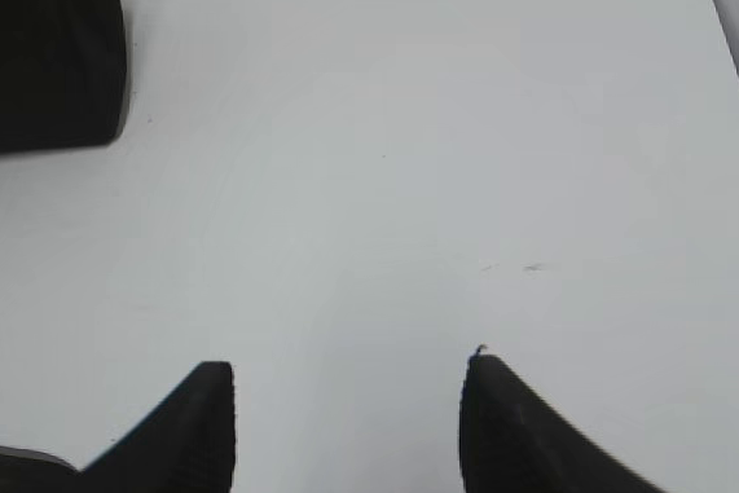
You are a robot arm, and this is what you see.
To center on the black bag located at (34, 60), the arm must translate left.
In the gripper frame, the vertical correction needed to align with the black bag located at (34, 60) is 0.03 metres up.
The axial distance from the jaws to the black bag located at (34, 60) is 0.30 metres.
